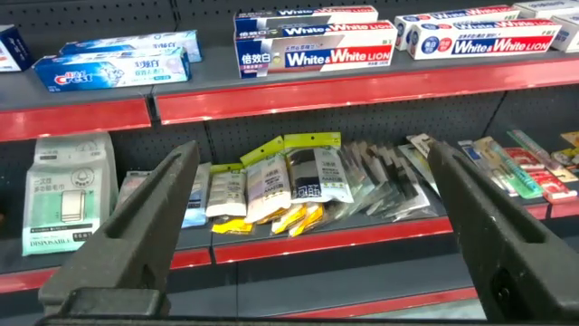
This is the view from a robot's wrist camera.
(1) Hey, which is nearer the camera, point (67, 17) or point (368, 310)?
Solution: point (67, 17)
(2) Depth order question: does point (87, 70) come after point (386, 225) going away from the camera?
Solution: no
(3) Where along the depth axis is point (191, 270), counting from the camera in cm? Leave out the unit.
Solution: 103.4
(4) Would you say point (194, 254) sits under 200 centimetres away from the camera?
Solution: yes
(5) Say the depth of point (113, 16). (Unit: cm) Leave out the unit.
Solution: 60.7
